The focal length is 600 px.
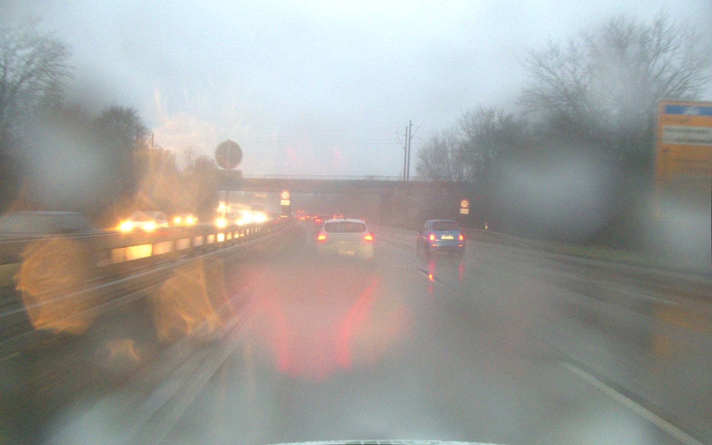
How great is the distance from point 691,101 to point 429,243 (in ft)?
35.1

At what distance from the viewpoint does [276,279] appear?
49887 mm

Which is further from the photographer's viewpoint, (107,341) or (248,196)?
(248,196)

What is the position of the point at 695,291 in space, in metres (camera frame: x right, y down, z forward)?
(12.02, 2.48, 21.55)

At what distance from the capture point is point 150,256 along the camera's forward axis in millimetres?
9450

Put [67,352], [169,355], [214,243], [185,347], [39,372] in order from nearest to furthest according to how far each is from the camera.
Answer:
[39,372] → [67,352] → [169,355] → [185,347] → [214,243]

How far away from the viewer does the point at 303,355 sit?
6.77 m

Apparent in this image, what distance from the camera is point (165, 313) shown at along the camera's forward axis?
8.82 metres

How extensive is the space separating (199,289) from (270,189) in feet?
127

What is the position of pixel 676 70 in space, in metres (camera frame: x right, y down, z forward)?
(11.31, -5.06, 21.47)

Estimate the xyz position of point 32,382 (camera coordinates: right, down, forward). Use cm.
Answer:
(-277, 131, 503)

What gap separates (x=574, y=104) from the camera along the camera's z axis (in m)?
22.7

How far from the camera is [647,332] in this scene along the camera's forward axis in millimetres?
21932

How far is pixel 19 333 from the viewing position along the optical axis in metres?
4.73

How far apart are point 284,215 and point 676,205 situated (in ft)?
110

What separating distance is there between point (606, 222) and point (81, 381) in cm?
2006

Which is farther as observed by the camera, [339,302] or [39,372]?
[339,302]

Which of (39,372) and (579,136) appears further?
(579,136)

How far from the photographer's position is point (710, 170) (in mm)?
21649

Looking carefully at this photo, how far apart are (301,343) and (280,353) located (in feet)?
1.62

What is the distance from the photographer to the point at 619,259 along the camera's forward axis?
22386 mm

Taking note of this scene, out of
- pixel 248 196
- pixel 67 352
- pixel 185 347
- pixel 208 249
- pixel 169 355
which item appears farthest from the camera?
pixel 248 196

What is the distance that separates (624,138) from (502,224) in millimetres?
27881
